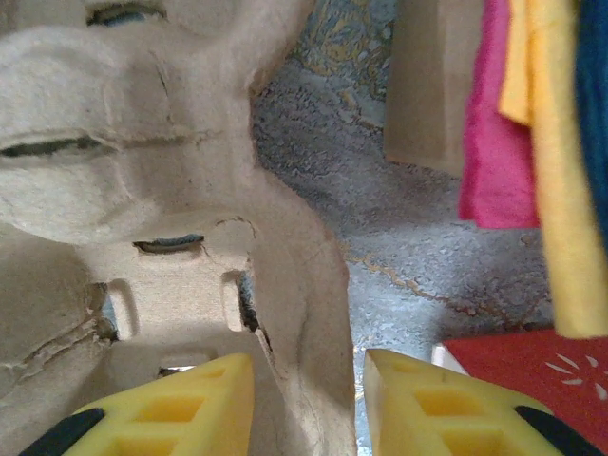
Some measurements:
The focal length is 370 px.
Quick one: depth of pixel column 368, row 404? Report lengths in centimeters. No need to be exact. Just the number. -> 9
whether the pulp cup carrier at column 190, row 286 is farther from the viewer than pixel column 131, row 28 -> yes
i need the depth for pixel column 211, row 118
Report lengths in centimeters. No need to be exact. Just the number. -> 7
